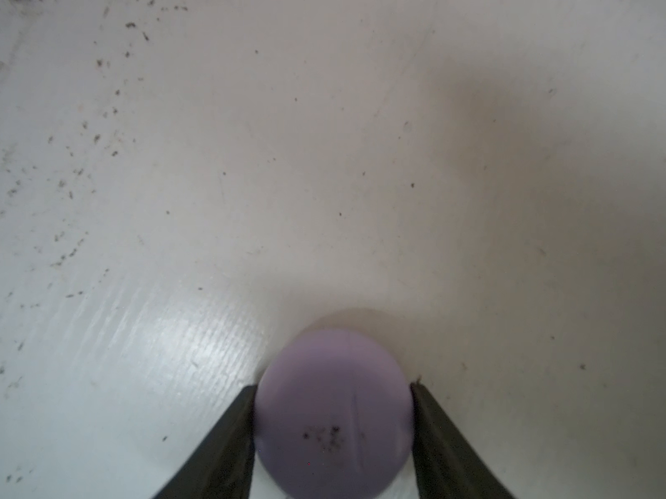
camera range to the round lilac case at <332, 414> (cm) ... 7.9
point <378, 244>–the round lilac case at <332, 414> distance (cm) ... 5.2
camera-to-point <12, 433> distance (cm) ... 9.7
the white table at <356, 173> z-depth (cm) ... 9.8
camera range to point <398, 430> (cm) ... 8.2
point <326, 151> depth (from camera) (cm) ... 9.8
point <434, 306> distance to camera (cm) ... 10.1
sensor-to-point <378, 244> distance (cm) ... 10.0
